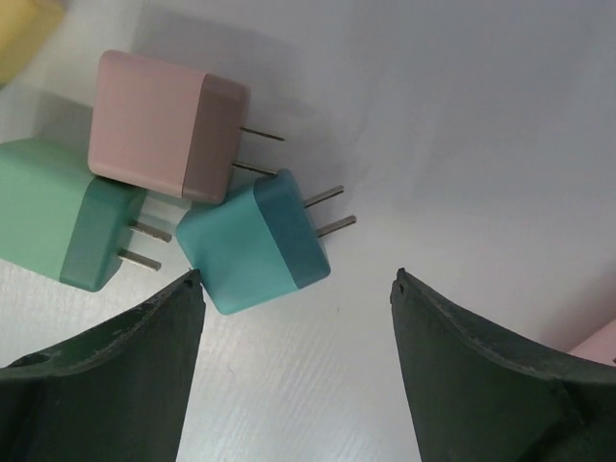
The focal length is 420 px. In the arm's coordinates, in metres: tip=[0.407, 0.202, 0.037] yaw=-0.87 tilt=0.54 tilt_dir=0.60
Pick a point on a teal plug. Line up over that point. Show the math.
Teal plug: at (249, 238)
Spot straight below the gripper: (298, 276)
Error right in the picture ≈ -0.017 m
Error up in the picture ≈ 0.016 m
Picture right, in the arm's axes = (cos(yaw), sin(yaw)) = (cos(-0.87), sin(-0.87)) = (0.645, -0.764)
Picture up, in the arm's axes = (-sin(yaw), cos(yaw)) = (0.764, 0.645)
Move = error right * picture right + error up * picture up = -0.017 * (0.645, -0.764) + 0.016 * (0.764, 0.645) = (0.001, 0.023) m
New position = tip + move = (0.407, 0.202) + (0.001, 0.023) = (0.408, 0.225) m
Length of the move = sqrt(0.001^2 + 0.023^2) = 0.023 m
Lined up before the move (within 0.02 m)? 0.023 >= 0.02, so no
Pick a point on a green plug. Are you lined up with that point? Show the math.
Green plug: at (57, 223)
Spot straight below the gripper: (298, 276)
Error right in the picture ≈ -0.081 m
Error up in the picture ≈ 0.022 m
Picture right, in the arm's axes = (cos(yaw), sin(yaw)) = (cos(-0.87), sin(-0.87)) = (0.645, -0.764)
Picture up, in the arm's axes = (-sin(yaw), cos(yaw)) = (0.764, 0.645)
Move = error right * picture right + error up * picture up = -0.081 * (0.645, -0.764) + 0.022 * (0.764, 0.645) = (-0.035, 0.076) m
New position = tip + move = (0.407, 0.202) + (-0.035, 0.076) = (0.372, 0.278) m
Length of the move = sqrt((-0.035)^2 + 0.076^2) = 0.084 m
Lined up (within 0.02 m)? 0.084 >= 0.02, so no
